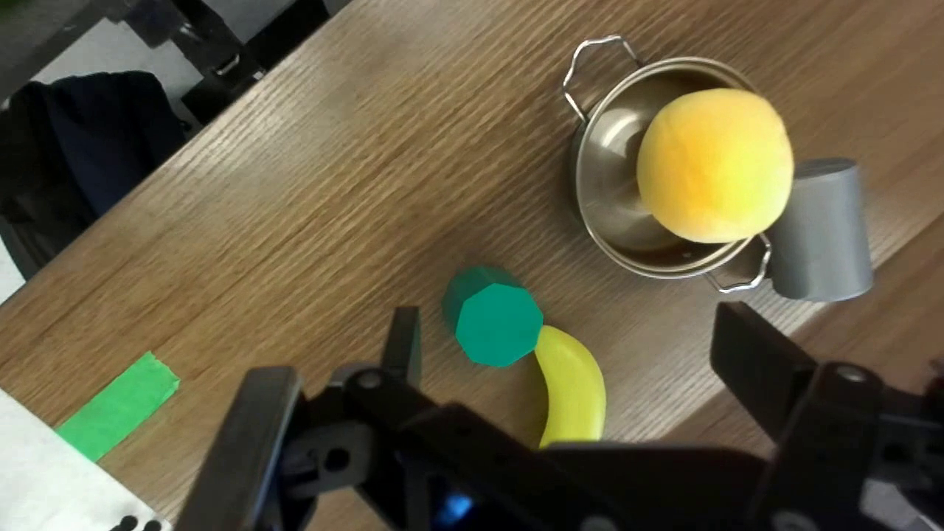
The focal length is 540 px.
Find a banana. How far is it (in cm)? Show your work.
Position in the image: (576, 391)
Edges: (546, 386), (604, 383)
Size in the image = √((604 − 546)² + (386 − 383)²) = 58 px
Physical size ≈ 3.0 cm
Distance from the camera = focal length × physical size / size in the image = 540 × 3.0 / 58 = 27.9 cm
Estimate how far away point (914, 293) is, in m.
0.333
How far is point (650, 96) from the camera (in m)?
0.267
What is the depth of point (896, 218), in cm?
32.0
